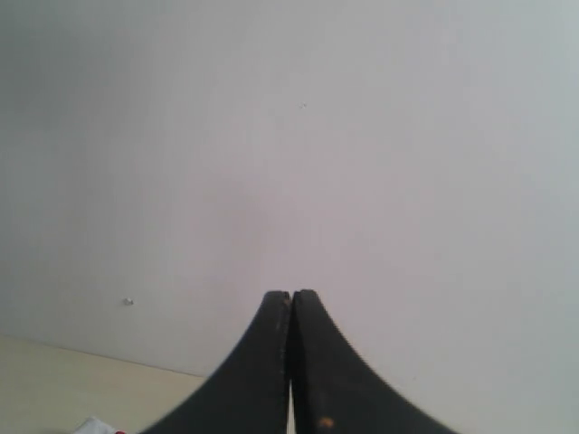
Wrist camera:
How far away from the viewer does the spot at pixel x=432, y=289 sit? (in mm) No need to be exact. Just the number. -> 727
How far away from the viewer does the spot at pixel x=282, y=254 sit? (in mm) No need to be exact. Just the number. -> 773
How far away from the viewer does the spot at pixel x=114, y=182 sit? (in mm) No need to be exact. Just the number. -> 800
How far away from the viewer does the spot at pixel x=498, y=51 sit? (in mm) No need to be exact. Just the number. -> 649
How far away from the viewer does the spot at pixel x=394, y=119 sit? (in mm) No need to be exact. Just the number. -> 694
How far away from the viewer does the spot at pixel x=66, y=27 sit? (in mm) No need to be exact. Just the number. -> 759
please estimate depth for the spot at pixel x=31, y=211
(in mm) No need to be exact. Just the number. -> 840
